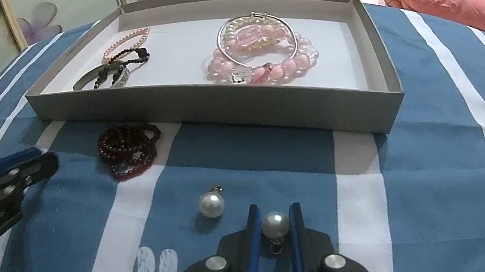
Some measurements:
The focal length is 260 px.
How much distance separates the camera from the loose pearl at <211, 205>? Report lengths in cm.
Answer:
12.4 centimetres
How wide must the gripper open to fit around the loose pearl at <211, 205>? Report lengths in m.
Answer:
0.013 metres
